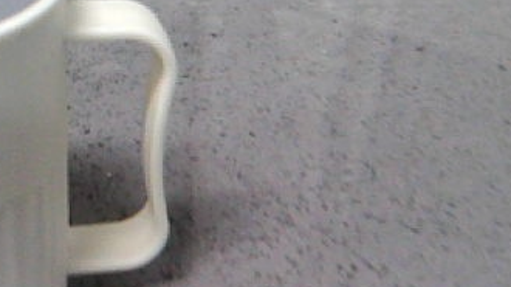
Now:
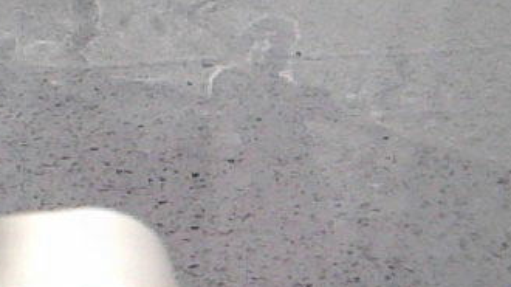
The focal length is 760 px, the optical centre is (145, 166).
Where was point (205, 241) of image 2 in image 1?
[193, 84]
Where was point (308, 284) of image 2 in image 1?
[268, 109]
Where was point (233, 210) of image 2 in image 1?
[214, 65]
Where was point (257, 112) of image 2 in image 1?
[235, 3]
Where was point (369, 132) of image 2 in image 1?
[322, 17]
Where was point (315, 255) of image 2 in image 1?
[274, 92]
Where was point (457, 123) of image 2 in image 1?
[392, 12]
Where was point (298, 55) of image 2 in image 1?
out of view
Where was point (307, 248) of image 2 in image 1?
[269, 88]
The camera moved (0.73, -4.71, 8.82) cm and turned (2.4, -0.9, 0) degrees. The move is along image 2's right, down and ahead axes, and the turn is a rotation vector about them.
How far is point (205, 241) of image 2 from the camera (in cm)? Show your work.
In image 1: (193, 84)
Lens distortion: small
With the camera's turn undone = (193, 84) rotated by (-2.4, 0.9, 0) degrees = (205, 116)
Shift in y = 116 - 241 = -125 px
Pixels from centre = 116 - 166 = -50 px
Depth = (focal length × move down - pixels from centre × move ahead) / shift = (760 × (-4.71) - (-50) × 8.82) / (-125) = (-3579.6 - (-441)) / (-125) = -3138.6 / (-125) = 25.1 cm
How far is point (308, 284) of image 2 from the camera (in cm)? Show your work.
In image 1: (268, 109)
Lens distortion: small
With the camera's turn undone = (268, 109) rotated by (-2.4, 0.9, 0) degrees = (280, 141)
Shift in y = 141 - 284 = -143 px
Pixels from centre = 141 - 166 = -25 px
Depth = (focal length × move down - pixels from centre × move ahead) / shift = (760 × (-4.71) - (-25) × 8.82) / (-143) = (-3579.6 - (-220.5)) / (-143) = -3359.1 / (-143) = 23.5 cm
